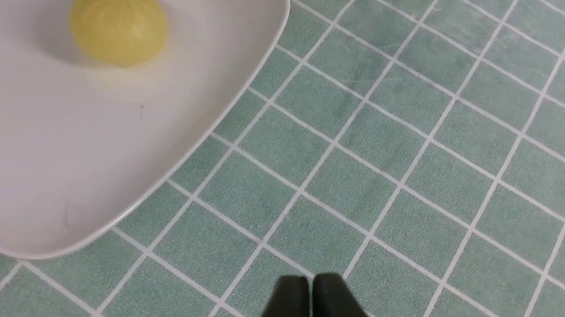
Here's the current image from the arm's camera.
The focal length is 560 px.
Quick sanity check: pixel column 70, row 156 more than 800 mm out from the camera? Reply YES or NO.
NO
If I'm looking through this camera, how far away is pixel column 380, row 194 (mm)? No need to be exact.
338 mm
Please report the distance between the lens and pixel column 171, row 301. [mm] No need to be exact.
297 mm
What's the depth of pixel column 253, row 204 in this frame (mm)? No need to be exact.
327 mm
